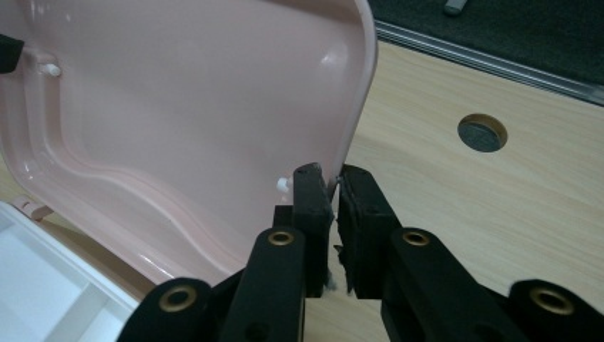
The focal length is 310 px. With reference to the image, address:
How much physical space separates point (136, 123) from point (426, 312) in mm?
184

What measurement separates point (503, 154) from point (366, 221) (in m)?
0.306

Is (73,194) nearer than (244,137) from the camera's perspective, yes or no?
No

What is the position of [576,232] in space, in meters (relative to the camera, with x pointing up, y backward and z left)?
(-0.056, -0.275, -0.245)

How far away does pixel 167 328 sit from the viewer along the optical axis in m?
0.050

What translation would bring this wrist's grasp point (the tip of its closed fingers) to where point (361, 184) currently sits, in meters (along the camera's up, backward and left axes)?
(0.002, 0.020, -0.009)

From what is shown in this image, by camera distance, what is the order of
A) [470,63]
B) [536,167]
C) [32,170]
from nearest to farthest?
[32,170] < [536,167] < [470,63]

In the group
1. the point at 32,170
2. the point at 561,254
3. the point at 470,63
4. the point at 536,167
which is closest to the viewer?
the point at 32,170

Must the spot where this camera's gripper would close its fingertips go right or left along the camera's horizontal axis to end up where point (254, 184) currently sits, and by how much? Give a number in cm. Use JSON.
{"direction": "left", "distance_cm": 3.3}

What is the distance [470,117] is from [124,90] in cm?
33.4

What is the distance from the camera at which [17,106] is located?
0.185 m

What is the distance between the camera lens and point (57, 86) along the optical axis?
19.1cm

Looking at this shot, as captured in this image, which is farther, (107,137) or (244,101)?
(107,137)

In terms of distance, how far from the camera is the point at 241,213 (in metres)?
0.165

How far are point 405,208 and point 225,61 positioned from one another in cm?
22.0

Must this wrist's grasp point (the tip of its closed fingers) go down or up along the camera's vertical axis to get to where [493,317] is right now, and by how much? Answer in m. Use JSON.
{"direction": "down", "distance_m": 0.017}

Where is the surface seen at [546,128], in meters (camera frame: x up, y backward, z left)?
(0.044, -0.322, -0.257)

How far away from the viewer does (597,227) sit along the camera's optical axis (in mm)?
275

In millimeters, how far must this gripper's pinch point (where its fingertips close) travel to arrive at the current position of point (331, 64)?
51

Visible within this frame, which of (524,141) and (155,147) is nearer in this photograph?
(155,147)

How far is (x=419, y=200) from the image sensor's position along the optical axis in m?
0.301

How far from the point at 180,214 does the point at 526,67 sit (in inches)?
55.34

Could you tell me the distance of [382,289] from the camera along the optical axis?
0.078 metres

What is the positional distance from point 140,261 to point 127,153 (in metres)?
0.065

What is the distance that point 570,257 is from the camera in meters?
0.266

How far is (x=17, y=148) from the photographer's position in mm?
192

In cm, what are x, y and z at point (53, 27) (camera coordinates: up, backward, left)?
(8.5, -18.4, 14.8)
